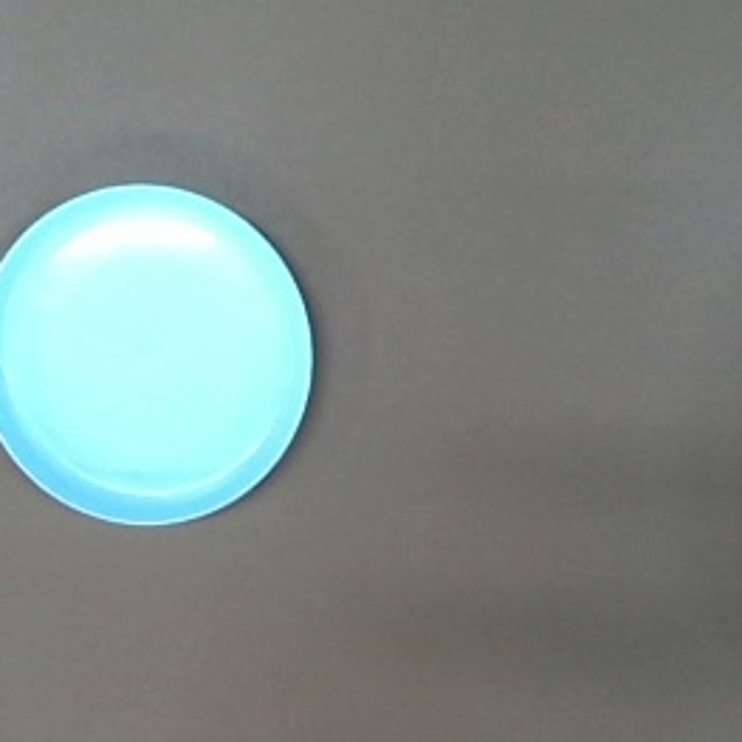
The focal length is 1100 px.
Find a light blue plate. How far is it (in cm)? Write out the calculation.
Position in the image: (142, 323)
Opposite edges: (145, 187), (145, 523)
Size in pixels = 523 - 187 = 336 px
True size ~ 18.3 cm
Distance from the camera = focal length * true size / size in pixels = 1100 * 18.3 / 336 = 59.9 cm
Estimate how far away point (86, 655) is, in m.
0.65
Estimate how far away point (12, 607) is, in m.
0.65
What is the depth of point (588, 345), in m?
0.60
